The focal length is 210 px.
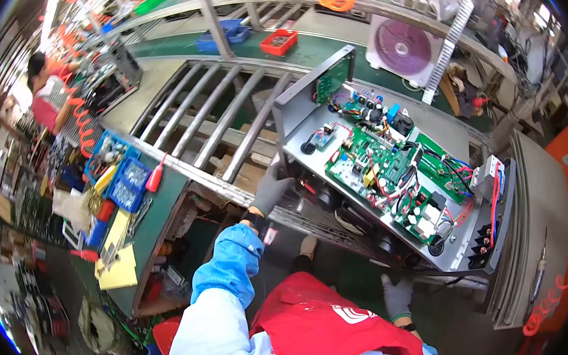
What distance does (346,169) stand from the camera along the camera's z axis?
0.375m

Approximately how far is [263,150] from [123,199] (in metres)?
0.711

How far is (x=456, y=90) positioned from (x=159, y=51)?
206.1 cm

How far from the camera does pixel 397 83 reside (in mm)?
827

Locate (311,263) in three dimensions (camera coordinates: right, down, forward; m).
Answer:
(0.170, 0.527, 1.193)

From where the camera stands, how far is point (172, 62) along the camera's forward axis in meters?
1.084

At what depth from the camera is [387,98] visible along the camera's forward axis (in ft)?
2.485

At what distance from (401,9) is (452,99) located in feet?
1.730

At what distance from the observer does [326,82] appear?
1.268 feet

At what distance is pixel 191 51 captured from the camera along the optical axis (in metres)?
1.144

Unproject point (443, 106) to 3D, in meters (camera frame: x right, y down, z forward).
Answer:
(0.760, -0.330, 0.738)

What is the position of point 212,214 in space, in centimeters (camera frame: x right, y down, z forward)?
(-42.0, 22.0, 117.4)

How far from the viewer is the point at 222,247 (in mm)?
369

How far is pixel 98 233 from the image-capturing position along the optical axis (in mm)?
665

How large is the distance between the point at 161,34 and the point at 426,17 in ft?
7.182

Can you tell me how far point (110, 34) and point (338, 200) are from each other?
7.736 feet

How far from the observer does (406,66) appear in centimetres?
74.8
